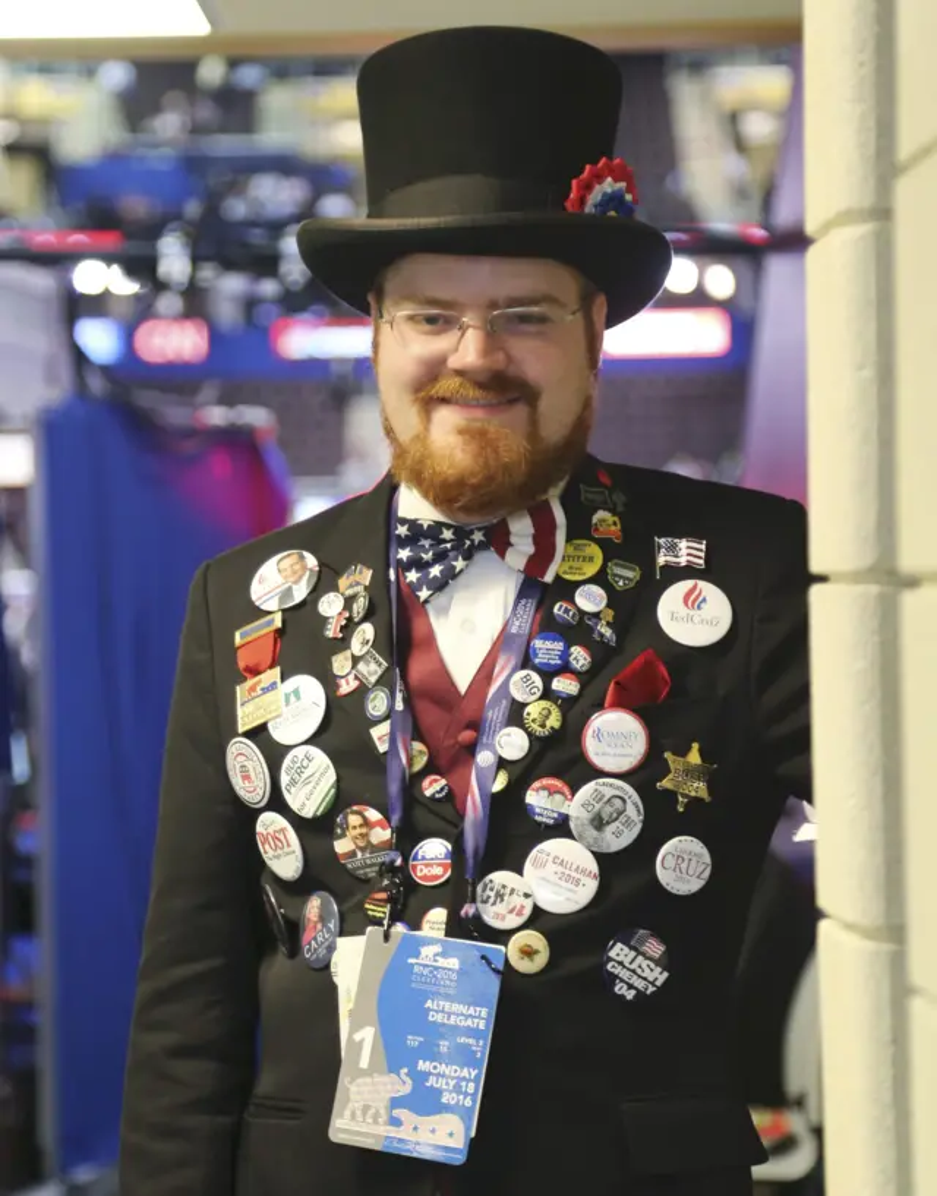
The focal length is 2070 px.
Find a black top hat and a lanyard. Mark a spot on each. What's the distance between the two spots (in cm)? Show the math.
Black top hat: at (491, 164), depth ≈ 151.3 cm
Lanyard: at (486, 729), depth ≈ 145.3 cm
Offset across the image ≈ 40.9 cm
Depth offset = 151.3 − 145.3 = 6.0 cm
Distance = √(offset across the image² + depth offset²) = √(40.9² + 6.0²) = 41.3 cm
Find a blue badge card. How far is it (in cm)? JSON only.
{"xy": [416, 1045], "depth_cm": 141.8}
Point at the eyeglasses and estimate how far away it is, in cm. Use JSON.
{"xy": [456, 325], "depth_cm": 149.8}
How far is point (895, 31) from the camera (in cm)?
99.8
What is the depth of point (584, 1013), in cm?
143.8
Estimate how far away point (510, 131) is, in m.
1.51
